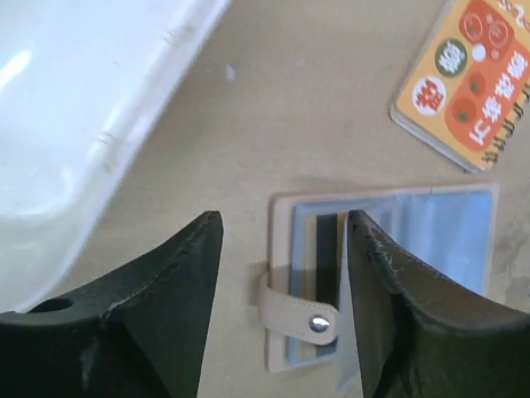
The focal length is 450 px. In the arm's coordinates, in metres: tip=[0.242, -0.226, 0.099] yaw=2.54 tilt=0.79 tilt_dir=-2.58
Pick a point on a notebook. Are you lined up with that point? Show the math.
Notebook: at (489, 49)
Going straight down, the gripper lands at: (228, 175)
Gap right in the picture ≈ 0.155 m
Gap up in the picture ≈ 0.068 m
Picture right, in the arm's axes = (cos(yaw), sin(yaw)) = (cos(2.54), sin(2.54)) = (-0.824, 0.566)
Picture up, in the arm's axes = (-sin(yaw), cos(yaw)) = (-0.566, -0.824)
Move = gap right × picture right + gap up × picture up = 0.155 × (-0.824, 0.566) + 0.068 × (-0.566, -0.824) = (-0.166, 0.032) m
New position = tip + move = (0.242, -0.226) + (-0.166, 0.032) = (0.076, -0.194) m
Length of the move = √((-0.166)² + 0.032²) = 0.169 m
Lined up (within 0.02 m)? 0.169 ≥ 0.02, so no
